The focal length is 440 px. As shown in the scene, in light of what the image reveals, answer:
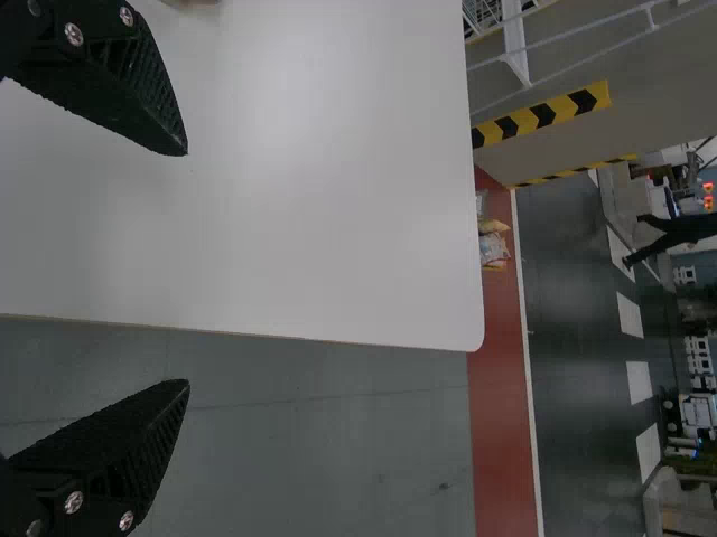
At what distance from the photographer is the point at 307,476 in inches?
52.88

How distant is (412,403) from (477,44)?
1.939 m

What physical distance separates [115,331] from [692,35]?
239.6 cm

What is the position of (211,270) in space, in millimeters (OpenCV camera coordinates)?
(-95, 3, 274)

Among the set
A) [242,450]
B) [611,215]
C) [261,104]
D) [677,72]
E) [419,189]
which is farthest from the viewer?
[611,215]

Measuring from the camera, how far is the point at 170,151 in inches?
7.09

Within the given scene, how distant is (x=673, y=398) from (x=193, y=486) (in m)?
9.730

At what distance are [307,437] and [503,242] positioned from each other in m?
1.297

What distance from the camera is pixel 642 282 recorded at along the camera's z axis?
7987 mm

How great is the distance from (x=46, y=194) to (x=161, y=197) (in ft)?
0.190

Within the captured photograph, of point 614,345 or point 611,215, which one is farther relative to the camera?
point 611,215

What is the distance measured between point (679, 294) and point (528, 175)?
12158 mm

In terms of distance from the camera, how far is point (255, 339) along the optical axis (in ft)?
4.187

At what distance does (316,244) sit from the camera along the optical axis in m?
0.350

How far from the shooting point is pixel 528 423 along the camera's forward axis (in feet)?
9.157

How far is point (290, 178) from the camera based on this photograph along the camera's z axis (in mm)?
340

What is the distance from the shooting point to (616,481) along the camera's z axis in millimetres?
4392

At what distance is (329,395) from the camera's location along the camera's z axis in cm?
147.0

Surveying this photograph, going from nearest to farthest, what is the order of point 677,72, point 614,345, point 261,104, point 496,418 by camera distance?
point 261,104
point 677,72
point 496,418
point 614,345

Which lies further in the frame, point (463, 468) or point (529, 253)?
point (529, 253)

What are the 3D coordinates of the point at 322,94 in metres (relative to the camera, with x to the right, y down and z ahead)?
(-0.037, -0.151, 0.387)

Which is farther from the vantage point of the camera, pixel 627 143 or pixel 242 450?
pixel 627 143

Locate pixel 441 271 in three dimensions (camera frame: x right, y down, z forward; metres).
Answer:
(0.088, 0.006, 0.499)
